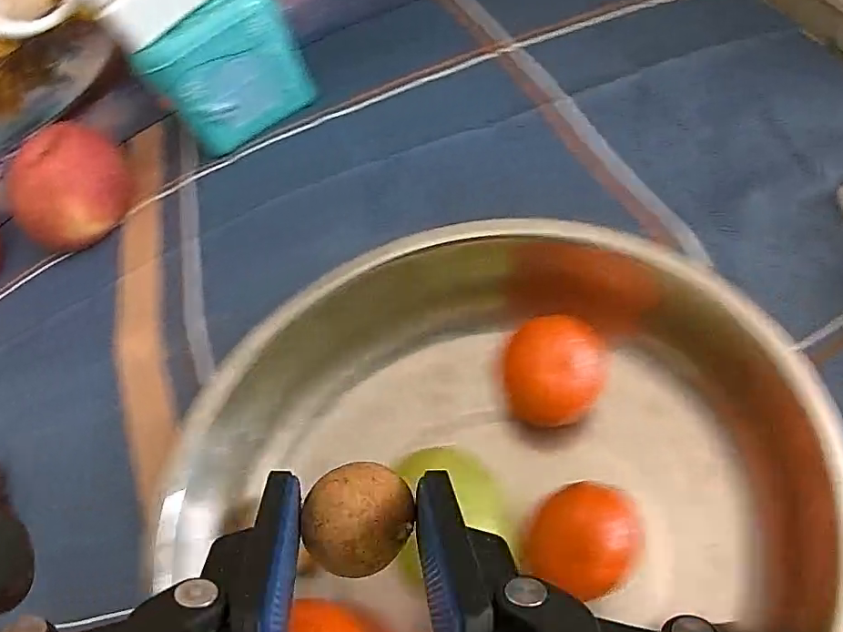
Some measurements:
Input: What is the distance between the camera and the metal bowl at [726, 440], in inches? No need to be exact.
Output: In this image, the depth of the metal bowl at [726, 440] is roughly 6 in.
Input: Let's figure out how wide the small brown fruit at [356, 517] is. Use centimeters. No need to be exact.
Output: The small brown fruit at [356, 517] is roughly 2 cm across.
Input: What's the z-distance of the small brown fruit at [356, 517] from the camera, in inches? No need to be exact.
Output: The z-distance from the camera to the small brown fruit at [356, 517] is 4 in.
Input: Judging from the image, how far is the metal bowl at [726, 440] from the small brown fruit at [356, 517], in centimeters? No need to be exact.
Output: The metal bowl at [726, 440] and the small brown fruit at [356, 517] are 13 cm apart.
